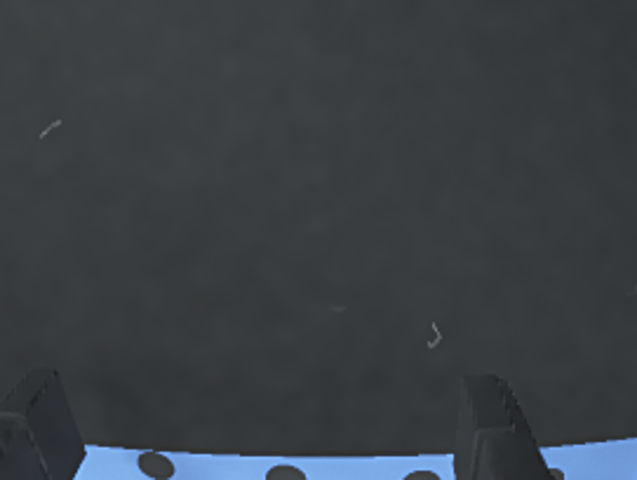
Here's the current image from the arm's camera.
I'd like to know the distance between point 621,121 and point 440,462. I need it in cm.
8.9

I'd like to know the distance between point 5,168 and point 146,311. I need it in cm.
4.3

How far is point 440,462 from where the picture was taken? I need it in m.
0.128

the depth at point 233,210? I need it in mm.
105

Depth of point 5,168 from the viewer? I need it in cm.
10.4

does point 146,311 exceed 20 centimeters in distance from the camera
no

